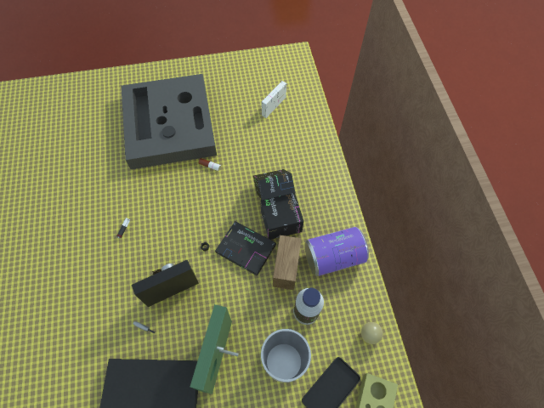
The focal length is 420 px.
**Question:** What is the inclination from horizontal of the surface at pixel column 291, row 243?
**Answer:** 0 deg

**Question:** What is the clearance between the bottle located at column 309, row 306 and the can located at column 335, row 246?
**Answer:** 4.1 cm

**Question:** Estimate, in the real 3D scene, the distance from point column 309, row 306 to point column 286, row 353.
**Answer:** 12.5 cm

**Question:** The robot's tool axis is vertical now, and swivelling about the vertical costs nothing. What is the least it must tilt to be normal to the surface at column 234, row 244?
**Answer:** 0 deg

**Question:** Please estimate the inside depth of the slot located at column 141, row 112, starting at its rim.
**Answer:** 3.0 cm

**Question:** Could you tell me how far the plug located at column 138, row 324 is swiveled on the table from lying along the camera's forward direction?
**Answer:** 67 deg

